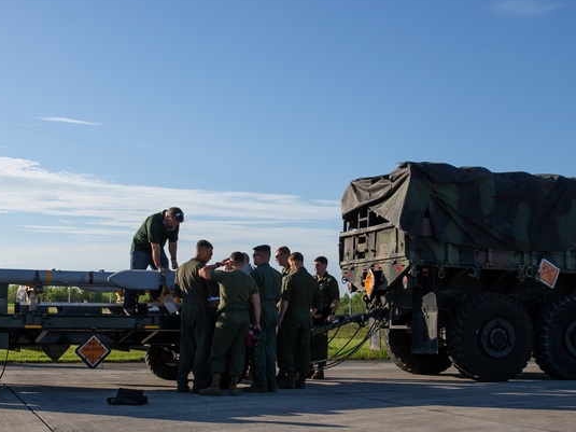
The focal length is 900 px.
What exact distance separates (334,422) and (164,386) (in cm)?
432

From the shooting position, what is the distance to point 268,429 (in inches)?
309

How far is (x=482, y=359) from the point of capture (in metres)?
12.6

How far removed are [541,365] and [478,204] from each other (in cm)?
259

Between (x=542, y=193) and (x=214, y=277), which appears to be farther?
(x=542, y=193)

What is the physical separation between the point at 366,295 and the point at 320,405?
13.8 ft

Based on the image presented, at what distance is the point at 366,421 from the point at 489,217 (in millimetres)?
5638

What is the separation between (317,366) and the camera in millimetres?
13368

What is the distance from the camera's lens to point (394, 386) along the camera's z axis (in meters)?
12.3

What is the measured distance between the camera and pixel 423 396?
1055cm

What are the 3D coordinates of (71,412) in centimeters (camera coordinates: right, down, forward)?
(-216, 196, 908)

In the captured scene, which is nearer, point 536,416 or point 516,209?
point 536,416

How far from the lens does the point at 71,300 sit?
1331 cm

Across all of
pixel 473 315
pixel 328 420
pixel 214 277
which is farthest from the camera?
pixel 473 315

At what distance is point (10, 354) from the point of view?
1885 cm

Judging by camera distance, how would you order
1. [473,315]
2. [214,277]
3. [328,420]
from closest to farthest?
[328,420] < [214,277] < [473,315]

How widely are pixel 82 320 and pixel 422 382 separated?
4.88 metres

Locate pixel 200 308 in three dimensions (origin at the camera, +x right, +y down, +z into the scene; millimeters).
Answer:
(-1041, 1111, 10834)

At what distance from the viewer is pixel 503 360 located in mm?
12765

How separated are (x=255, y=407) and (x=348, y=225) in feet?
18.3

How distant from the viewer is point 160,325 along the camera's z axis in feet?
37.3

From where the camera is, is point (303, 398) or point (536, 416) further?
point (303, 398)

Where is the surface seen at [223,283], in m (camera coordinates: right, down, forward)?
(-0.74, 0.79, 10.44)
